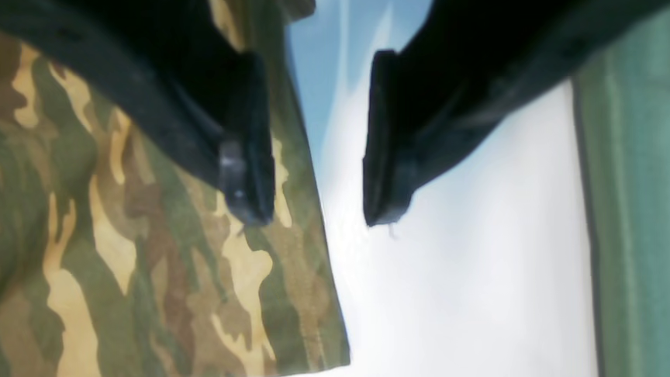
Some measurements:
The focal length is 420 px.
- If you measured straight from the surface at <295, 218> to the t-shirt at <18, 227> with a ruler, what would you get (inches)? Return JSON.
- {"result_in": 5.4}
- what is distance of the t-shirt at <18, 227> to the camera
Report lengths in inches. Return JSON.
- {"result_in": 8.1}
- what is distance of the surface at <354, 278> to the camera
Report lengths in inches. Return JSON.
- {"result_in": 8.1}
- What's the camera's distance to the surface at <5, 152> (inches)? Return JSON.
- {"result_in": 7.6}
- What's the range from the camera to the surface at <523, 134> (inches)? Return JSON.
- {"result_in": 7.4}
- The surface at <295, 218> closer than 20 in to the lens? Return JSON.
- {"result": true}
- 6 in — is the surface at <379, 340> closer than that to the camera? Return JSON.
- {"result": false}
